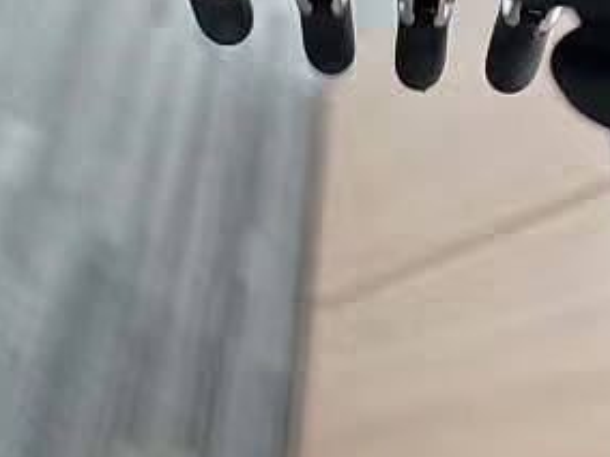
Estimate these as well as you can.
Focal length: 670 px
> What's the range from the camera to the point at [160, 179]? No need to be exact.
85 centimetres.
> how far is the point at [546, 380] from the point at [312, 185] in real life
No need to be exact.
51 centimetres.
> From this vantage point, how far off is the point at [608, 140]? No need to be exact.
56 centimetres.
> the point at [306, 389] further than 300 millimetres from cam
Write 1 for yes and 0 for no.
1
